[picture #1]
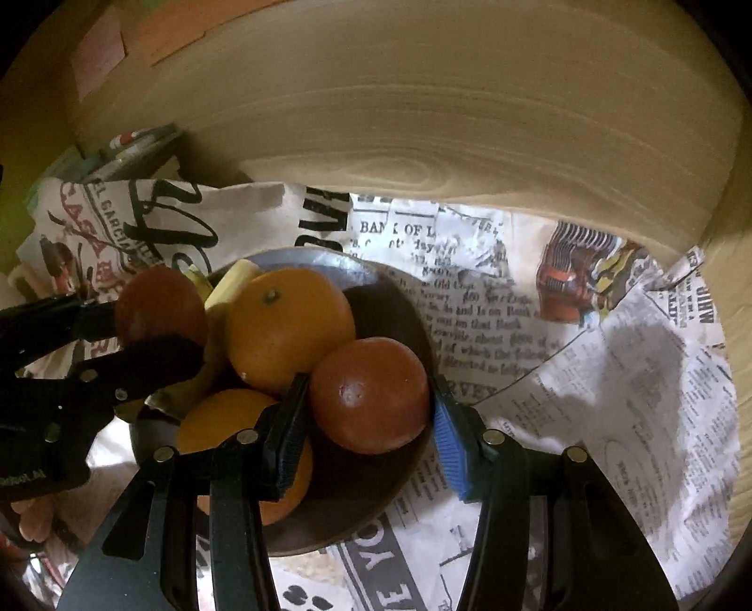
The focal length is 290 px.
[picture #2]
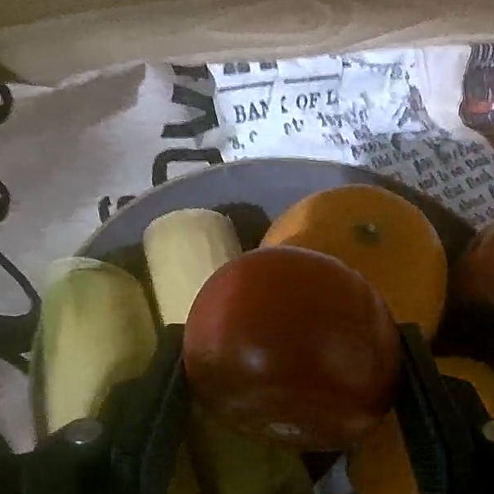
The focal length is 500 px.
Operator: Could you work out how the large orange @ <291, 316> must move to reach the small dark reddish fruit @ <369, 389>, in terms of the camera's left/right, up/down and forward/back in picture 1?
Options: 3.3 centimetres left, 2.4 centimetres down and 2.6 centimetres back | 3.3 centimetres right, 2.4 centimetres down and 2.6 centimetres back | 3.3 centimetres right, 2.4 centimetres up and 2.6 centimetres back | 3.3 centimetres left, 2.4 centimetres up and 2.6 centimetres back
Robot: 3.3 centimetres right, 2.4 centimetres down and 2.6 centimetres back
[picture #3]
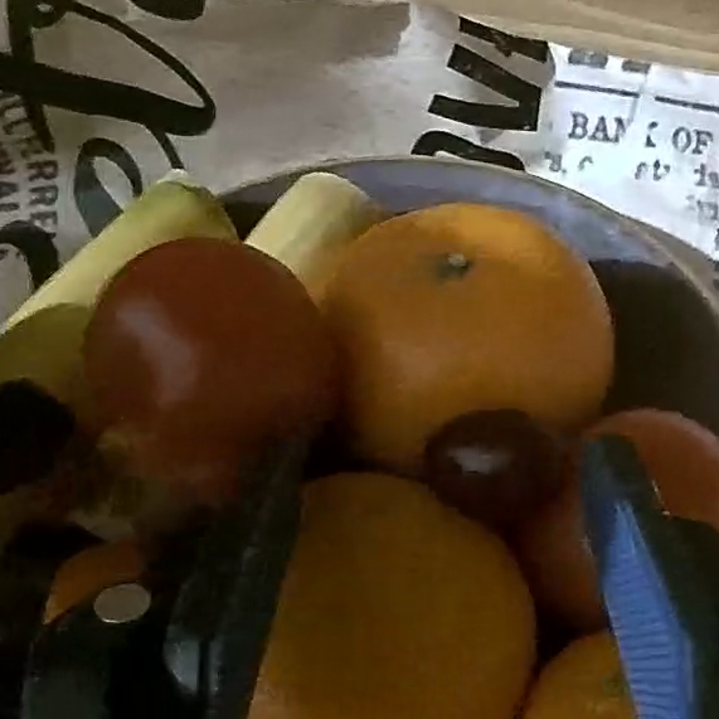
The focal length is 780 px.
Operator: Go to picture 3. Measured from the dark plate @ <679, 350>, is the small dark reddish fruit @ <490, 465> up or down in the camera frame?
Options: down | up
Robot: down
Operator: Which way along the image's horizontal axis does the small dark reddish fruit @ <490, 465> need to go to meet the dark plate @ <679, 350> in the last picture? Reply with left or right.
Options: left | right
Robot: right
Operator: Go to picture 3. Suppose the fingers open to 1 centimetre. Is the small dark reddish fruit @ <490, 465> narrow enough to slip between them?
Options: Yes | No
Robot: No
